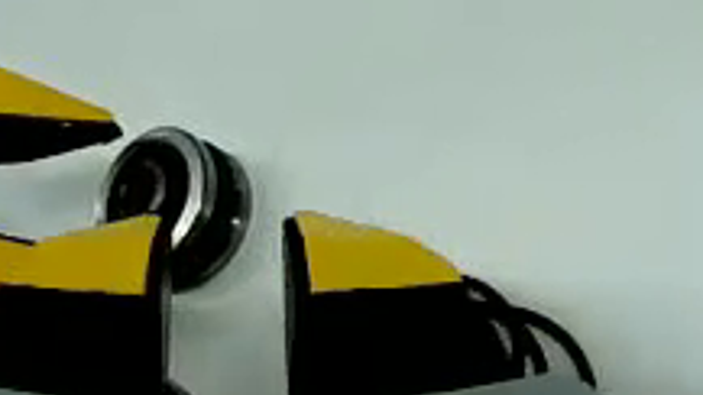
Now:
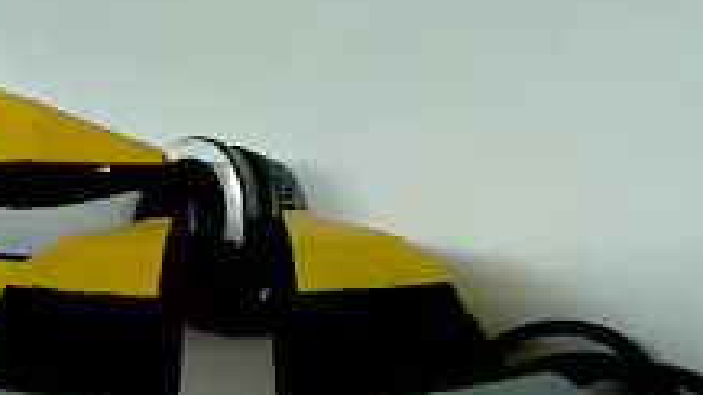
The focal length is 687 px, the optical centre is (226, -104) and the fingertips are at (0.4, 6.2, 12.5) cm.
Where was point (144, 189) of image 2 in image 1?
[122, 175]
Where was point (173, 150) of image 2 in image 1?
[155, 130]
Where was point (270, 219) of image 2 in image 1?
[237, 208]
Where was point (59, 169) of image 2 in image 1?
[33, 124]
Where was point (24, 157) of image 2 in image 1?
[5, 111]
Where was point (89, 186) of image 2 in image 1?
[53, 142]
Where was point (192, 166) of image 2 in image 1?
[165, 152]
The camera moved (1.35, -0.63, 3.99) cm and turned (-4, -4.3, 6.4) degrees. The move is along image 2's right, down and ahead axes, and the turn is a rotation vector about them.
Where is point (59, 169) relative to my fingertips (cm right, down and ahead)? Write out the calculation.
Same point in image 1: (33, 124)
Lens distortion: large, but it mostly cancels out here
Without the rotation = (33, 124) rotated by (4, 4.3, -6.4) degrees = (114, 85)
Parallax in y = 85 - 169 = -84 px
Pixels from centre = 85 - (-104) = 189 px
Depth = (focal length * move down - pixels from centre * move ahead) / parallax = (687 * (-0.63) - 189 * 3.99) / (-84) = (-432.81 - 754.11) / (-84) = -1186.92 / (-84) = 14.1 cm
Right of the camera ~ -3.7 cm
Down from the camera ~ 6.1 cm
From the fingertips = (right, down, depth) - fingertips = (-3.7, 6.1, 14.1) - (0.4, 6.2, 12.5) = (-4.1, -0.1, 1.6) cm
Between the fingers? no
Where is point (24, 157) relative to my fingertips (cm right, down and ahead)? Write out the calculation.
Same point in image 1: (5, 111)
Lens distortion: large, but it mostly cancels out here
Without the rotation = (5, 111) rotated by (4, 4.3, -6.4) degrees = (86, 75)
Parallax in y = 75 - 157 = -82 px
Pixels from centre = 75 - (-104) = 179 px
Depth = (focal length * move down - pixels from centre * move ahead) / parallax = (687 * (-0.63) - 179 * 3.99) / (-82) = (-432.81 - 714.21) / (-82) = -1147.02 / (-82) = 14.0 cm
Right of the camera ~ -4.5 cm
Down from the camera ~ 5.8 cm
From the fingertips = (right, down, depth) - fingertips = (-4.5, 5.8, 14.0) - (0.4, 6.2, 12.5) = (-4.9, -0.4, 1.5) cm
Between the fingers? maybe
